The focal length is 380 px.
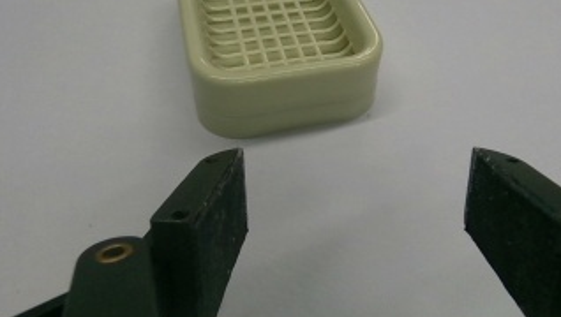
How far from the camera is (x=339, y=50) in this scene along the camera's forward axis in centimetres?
19.0

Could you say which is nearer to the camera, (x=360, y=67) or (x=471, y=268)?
(x=471, y=268)

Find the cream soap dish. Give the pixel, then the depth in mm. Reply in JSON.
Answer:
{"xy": [274, 36], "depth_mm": 192}

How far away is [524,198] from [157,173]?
0.448ft

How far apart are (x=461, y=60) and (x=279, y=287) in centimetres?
15.9

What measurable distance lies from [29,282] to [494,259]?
0.148 meters

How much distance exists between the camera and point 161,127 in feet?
0.591

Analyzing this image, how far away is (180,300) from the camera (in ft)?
0.237

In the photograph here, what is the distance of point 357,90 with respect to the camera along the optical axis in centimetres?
16.9

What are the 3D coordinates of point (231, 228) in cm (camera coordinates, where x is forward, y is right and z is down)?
(8.9, -1.1, 1.6)

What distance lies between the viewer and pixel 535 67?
0.202 metres

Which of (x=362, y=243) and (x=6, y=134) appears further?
(x=6, y=134)

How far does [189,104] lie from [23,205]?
0.077m

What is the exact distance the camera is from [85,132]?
17.9cm

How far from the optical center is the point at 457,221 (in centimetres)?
15.0

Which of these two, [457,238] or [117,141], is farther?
[117,141]

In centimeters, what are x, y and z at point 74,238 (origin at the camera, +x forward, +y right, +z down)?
(15.0, -7.6, 3.0)

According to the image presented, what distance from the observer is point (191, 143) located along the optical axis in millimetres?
175
